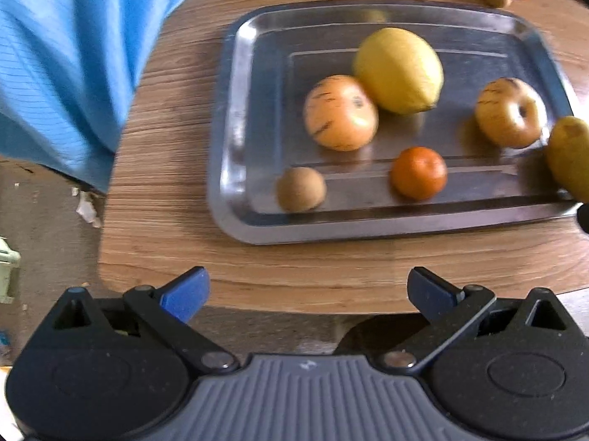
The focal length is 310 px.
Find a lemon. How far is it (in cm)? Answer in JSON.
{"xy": [399, 70], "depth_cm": 17.5}
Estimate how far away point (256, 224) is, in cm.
19.1
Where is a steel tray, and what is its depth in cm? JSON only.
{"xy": [264, 30], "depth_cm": 24.9}
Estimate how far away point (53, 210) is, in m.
1.083
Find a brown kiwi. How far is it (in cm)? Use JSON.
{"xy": [300, 188], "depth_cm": 18.5}
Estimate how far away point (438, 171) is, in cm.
17.8
